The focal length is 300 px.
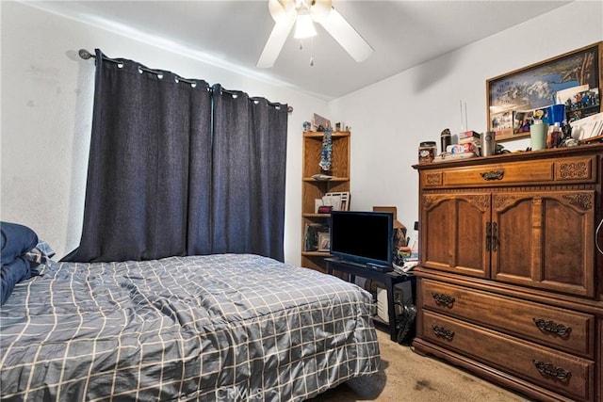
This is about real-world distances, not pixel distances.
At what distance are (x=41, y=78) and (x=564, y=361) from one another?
3.74m

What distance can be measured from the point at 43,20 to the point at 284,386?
9.53ft

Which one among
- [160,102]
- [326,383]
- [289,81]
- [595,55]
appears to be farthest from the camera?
[289,81]

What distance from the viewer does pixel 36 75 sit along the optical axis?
2.10 m

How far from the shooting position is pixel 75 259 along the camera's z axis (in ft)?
7.07

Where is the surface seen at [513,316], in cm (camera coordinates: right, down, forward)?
(127, 69, 177)

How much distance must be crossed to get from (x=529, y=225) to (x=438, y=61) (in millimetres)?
1773

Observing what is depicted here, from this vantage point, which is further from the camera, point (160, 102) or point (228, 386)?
point (160, 102)

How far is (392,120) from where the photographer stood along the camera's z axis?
3.16m

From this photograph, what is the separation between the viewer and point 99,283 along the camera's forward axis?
1634 millimetres

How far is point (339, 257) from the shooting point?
301 cm

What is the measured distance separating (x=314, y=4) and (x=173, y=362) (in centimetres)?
186

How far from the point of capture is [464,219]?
2.04 m

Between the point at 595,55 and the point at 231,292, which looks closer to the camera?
the point at 231,292

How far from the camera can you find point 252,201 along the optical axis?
10.0 feet

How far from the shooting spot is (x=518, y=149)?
2.22m

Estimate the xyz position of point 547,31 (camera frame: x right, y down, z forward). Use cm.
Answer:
(175, -120, 210)

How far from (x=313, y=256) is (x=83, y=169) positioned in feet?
7.92

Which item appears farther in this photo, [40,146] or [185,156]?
[185,156]

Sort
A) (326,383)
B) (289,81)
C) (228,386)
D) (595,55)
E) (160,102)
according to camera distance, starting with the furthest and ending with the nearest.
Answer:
(289,81) > (160,102) > (595,55) > (326,383) > (228,386)

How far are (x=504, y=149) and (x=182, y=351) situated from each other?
237 cm

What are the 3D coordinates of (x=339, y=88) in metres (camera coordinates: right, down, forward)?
(0.46, -1.35, 3.55)

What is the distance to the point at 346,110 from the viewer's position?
3.73 m
